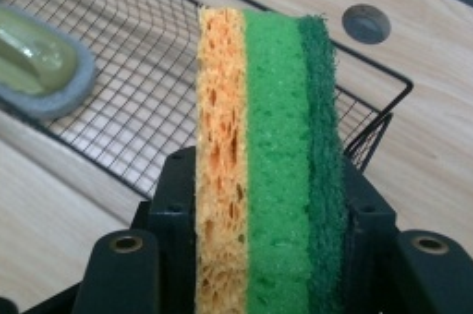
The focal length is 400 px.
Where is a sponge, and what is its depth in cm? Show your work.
Position in the image: (270, 198)
Edges: (196, 191), (340, 191)
Size in pixels = 340 − 196 = 144 px
Actual size ≈ 2.6 cm
Distance from the camera = focal length × actual size ÷ size in pixels = 400 × 2.6 ÷ 144 = 7.2 cm
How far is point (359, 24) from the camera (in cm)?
40.5
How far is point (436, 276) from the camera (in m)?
0.063
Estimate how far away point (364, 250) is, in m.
0.076
